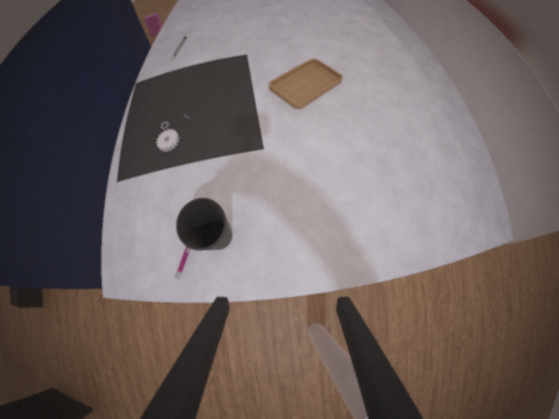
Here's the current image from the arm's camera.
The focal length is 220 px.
1. Tell me the distance from the viewpoint to the tray at [305, 83]. Use centimeters.
48.7 cm
2. Can you tell how far the cup at [203, 225] is from the camera? Use centimeters.
36.9 cm
3. Roughly how much farther back than the gear at [170, 142] is the marker at [178, 48]? Use centimeters.
10.4 cm
4. Find the depth of the nut at [164, 125]. Use centimeters.
44.7 cm
5. Seen from the camera, which is farther off, the spot at pixel [180, 80] or the pencil at [182, 263]?
the spot at pixel [180, 80]
